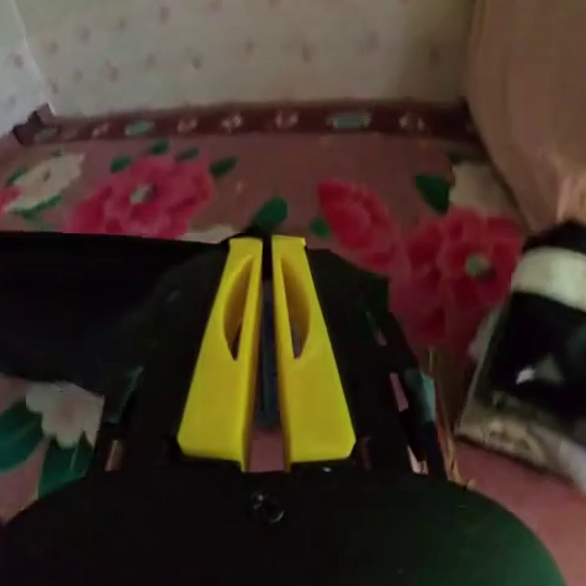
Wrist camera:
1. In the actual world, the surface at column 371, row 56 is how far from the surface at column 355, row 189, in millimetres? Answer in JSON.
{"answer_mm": 746}
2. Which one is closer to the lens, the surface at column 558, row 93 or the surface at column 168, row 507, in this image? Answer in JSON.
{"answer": "surface at column 168, row 507"}
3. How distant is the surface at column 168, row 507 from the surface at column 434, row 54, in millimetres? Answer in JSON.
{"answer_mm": 1620}
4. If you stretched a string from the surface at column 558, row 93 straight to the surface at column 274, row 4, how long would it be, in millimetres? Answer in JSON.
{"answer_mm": 1137}
